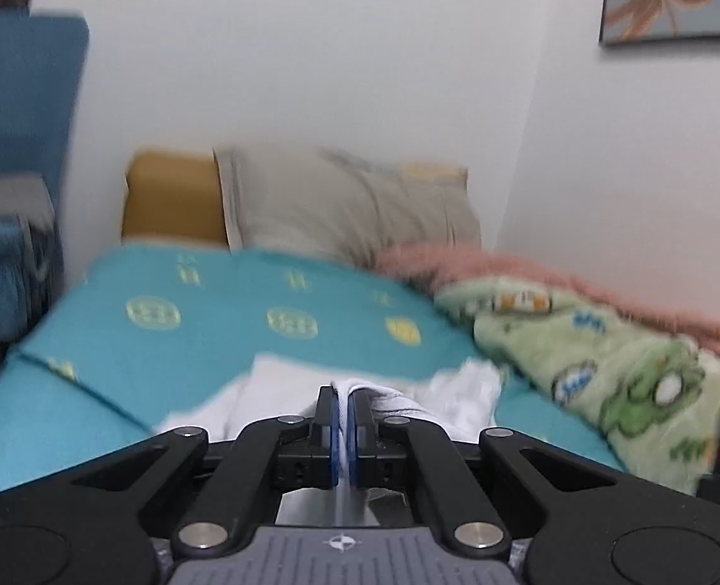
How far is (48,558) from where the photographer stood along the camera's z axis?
0.046 meters

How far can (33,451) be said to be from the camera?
298 mm

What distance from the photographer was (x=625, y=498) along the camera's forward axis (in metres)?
0.064

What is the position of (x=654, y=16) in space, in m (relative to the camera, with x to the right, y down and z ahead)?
(0.722, -0.660, 0.827)

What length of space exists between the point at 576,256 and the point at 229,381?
97.1 centimetres

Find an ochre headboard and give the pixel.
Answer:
(168, 199)

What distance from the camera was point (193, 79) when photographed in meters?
1.069

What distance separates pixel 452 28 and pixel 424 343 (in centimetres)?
97.8

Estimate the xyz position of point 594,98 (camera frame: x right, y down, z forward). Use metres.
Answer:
(0.637, -0.518, 1.083)

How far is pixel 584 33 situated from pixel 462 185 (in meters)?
0.609

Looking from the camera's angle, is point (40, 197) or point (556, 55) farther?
point (556, 55)

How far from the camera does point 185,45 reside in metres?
1.035

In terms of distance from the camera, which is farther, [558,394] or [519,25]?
[519,25]

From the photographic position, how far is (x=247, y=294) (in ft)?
2.472

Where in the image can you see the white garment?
(455,392)

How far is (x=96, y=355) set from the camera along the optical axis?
0.455 metres

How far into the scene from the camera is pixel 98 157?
3.494ft

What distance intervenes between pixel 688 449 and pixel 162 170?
1.123m

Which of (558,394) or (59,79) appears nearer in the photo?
(558,394)
